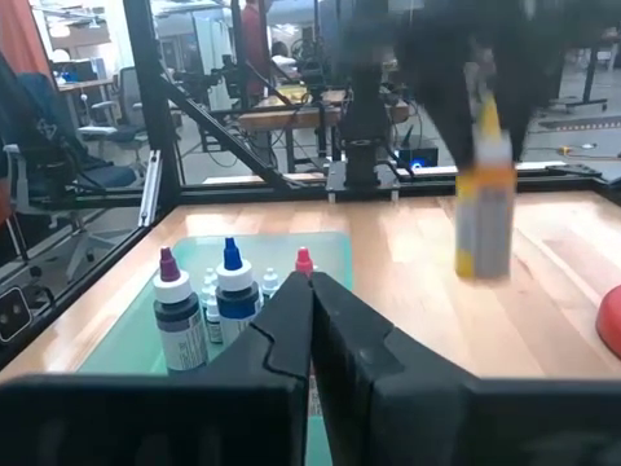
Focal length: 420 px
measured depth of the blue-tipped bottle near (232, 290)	12.3 in
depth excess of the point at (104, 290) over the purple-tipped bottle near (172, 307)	7.8 in
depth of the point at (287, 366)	2.4 in
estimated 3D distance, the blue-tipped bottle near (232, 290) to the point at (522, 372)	9.3 in
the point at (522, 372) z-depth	13.6 in
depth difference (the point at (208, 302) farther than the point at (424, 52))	4.9 in
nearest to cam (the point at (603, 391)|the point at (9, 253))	the point at (603, 391)
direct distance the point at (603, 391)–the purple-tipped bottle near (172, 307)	11.6 in
